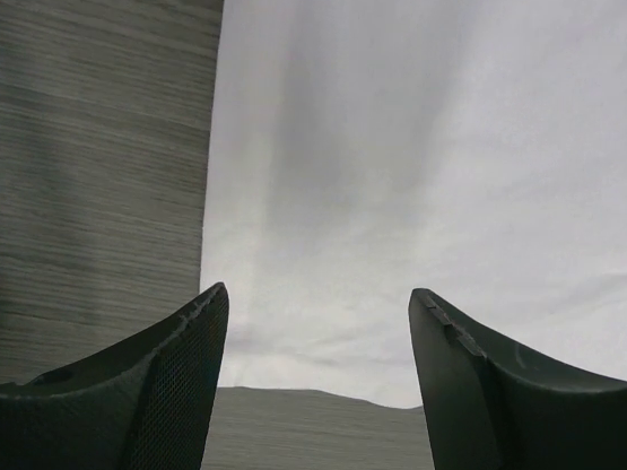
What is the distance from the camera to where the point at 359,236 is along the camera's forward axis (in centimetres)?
19.2

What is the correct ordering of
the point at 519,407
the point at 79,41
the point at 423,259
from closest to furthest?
the point at 519,407
the point at 79,41
the point at 423,259

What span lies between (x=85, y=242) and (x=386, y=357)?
15.1 centimetres

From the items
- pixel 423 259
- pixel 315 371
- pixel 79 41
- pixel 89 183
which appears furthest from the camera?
pixel 315 371

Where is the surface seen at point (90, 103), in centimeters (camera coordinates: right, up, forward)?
(-7.9, 4.7, 16.0)

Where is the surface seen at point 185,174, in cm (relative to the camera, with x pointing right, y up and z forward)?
(-4.9, 2.3, 17.5)

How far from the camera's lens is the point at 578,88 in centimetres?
16.7

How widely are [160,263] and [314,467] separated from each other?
0.538 feet

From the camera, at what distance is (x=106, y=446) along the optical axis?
67mm

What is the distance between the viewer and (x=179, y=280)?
0.20 meters

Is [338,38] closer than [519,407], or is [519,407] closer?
[519,407]

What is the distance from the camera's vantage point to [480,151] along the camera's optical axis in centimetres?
17.7

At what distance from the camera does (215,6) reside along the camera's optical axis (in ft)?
0.48

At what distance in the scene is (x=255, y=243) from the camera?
0.625 feet

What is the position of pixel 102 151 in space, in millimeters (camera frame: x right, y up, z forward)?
(-79, 31, 168)

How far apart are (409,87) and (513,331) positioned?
0.455 ft

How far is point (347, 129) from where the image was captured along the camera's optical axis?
0.557 feet

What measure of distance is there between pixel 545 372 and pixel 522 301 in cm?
15.2

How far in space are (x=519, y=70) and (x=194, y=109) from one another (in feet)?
0.40

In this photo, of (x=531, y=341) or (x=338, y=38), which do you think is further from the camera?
(x=531, y=341)

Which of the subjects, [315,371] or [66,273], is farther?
[315,371]

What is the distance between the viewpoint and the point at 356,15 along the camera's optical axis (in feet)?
0.50

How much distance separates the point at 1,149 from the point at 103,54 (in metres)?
0.05
